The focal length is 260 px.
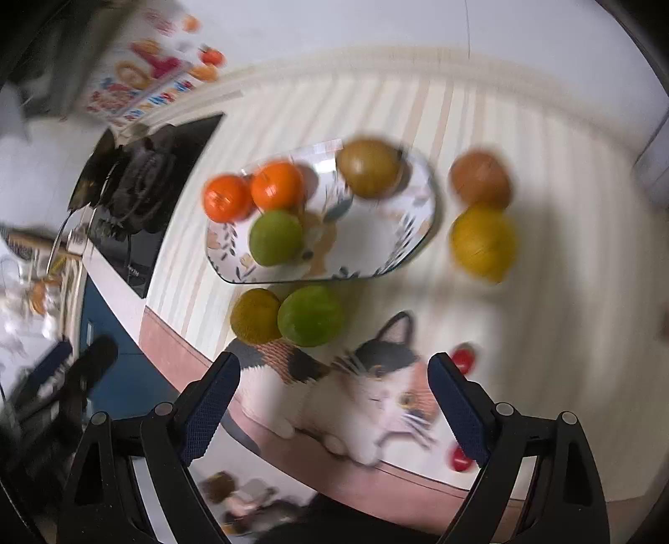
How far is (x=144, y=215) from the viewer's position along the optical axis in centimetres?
43.1

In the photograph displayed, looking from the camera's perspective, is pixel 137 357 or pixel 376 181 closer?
pixel 376 181

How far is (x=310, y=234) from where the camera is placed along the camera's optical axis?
27.4 centimetres

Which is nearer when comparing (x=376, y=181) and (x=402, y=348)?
(x=376, y=181)

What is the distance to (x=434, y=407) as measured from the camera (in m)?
0.208

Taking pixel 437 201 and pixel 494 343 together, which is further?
pixel 437 201

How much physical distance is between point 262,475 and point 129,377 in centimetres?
85.1

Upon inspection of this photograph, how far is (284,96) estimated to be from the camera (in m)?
0.350

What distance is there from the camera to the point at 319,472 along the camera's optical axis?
0.764 feet

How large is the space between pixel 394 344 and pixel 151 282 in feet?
1.393

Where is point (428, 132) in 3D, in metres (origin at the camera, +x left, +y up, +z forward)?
(-0.114, 0.180, 0.253)

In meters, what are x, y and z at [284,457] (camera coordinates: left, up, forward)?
(0.057, -0.202, 0.250)

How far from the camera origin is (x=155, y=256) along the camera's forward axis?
393mm

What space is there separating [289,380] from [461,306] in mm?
190

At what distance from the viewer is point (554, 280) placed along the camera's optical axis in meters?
0.183

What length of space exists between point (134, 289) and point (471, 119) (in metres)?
0.635

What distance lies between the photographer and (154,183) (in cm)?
41.4

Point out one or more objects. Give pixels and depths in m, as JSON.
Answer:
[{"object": "plate", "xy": [376, 234], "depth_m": 0.247}, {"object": "yellow-green fruit", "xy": [256, 316], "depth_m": 0.236}, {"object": "cat-print mat", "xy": [368, 389], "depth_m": 0.233}, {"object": "green fruit", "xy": [310, 316], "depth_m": 0.214}, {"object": "counter", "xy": [544, 293], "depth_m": 0.186}]
